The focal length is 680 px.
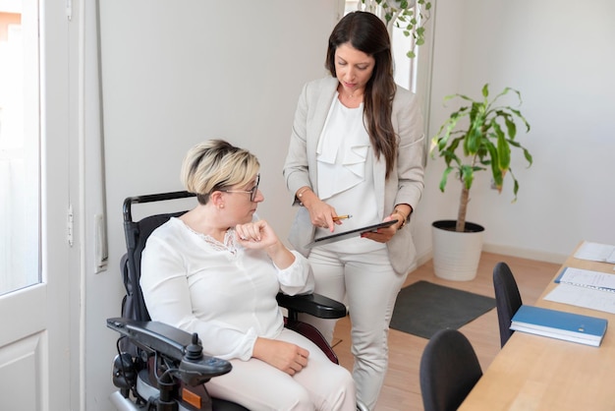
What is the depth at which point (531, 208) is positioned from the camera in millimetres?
5418

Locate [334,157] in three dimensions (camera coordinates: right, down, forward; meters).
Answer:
(0.09, -0.16, 2.21)

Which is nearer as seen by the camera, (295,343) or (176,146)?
(295,343)

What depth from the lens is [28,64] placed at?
1.87m

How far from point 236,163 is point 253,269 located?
0.32 meters

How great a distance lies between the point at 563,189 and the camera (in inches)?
208

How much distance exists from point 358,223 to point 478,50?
367 centimetres

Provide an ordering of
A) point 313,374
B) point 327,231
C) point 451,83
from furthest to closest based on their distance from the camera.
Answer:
point 451,83 > point 327,231 > point 313,374

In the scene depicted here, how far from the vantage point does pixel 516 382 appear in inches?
58.5

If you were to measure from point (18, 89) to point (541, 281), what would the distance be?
3974 mm

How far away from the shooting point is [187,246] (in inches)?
75.1

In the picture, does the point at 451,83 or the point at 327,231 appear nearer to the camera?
the point at 327,231

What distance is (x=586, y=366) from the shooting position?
63.1 inches

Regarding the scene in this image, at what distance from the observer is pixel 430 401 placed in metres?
1.35

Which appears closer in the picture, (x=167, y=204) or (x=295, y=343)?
(x=295, y=343)

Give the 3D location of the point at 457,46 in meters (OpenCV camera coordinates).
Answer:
(1.20, -1.28, 5.43)

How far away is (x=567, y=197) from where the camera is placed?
5.28m

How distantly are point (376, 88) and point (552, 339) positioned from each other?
93 centimetres

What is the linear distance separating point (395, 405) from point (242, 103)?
144 cm

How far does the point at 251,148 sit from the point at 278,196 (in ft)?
1.09

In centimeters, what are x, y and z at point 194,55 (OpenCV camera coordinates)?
(-41, -54, 245)

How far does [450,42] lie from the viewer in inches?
205

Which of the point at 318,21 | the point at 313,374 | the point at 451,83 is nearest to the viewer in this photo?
the point at 313,374
